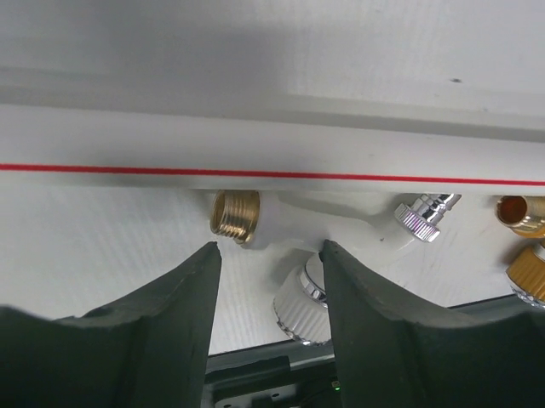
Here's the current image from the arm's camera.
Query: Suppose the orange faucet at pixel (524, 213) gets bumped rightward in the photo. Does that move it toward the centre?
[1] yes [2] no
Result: 2
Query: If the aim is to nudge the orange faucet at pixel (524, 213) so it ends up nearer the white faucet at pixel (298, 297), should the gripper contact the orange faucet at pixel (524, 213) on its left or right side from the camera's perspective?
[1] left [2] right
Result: 2
